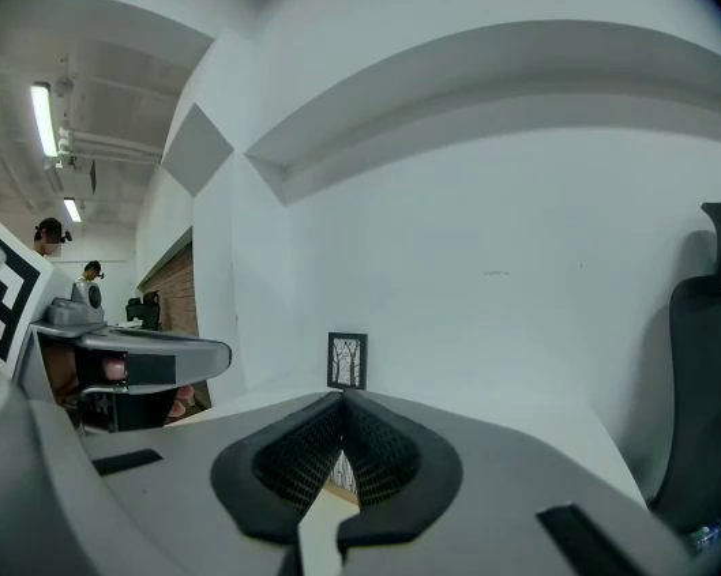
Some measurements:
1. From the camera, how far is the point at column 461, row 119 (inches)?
Somewhere near 14.6 in.
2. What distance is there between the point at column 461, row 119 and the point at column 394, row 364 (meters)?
Approximately 0.601 m.
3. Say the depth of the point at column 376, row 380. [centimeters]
Roughly 50.3 cm from the viewpoint.
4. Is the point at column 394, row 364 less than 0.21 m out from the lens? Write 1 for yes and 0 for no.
0
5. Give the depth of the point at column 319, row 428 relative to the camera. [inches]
Estimated at 3.2 in.
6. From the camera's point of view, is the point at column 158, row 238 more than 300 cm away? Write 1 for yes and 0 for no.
0
